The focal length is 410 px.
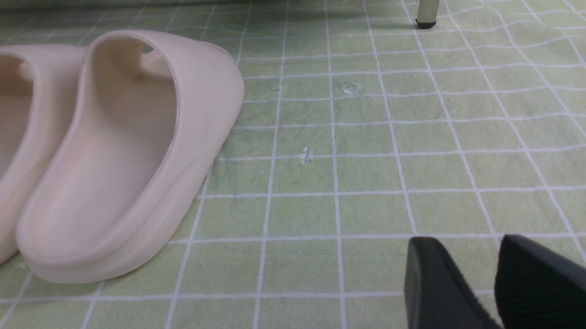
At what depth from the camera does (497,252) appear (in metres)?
0.266

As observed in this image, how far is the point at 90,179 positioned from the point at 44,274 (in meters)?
0.081

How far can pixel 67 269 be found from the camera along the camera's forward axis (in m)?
0.247

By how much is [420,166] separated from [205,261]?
0.580 ft

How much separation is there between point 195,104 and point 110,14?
0.395 m

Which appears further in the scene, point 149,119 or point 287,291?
point 149,119

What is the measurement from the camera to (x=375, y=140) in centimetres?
35.3

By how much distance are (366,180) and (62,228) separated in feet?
0.714

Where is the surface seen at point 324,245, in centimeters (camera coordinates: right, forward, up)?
(1.6, 28.0, -5.0)

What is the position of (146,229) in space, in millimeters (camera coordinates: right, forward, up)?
(-97, 260, -36)

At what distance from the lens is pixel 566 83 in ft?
1.280

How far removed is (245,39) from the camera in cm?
50.7

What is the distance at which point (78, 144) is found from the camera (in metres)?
0.315

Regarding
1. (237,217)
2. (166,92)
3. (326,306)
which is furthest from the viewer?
(166,92)

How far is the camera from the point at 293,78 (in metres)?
0.435

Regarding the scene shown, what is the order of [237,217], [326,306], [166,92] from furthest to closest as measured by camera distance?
[166,92] → [237,217] → [326,306]

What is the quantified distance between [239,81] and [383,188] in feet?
0.543

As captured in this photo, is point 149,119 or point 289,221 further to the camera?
point 149,119

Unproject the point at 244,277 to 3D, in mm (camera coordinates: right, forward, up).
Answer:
(-37, 269, -68)

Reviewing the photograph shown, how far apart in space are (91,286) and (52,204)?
66 millimetres

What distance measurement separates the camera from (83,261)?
0.242 meters

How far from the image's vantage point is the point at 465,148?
33.7 cm

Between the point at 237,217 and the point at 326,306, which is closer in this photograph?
the point at 326,306
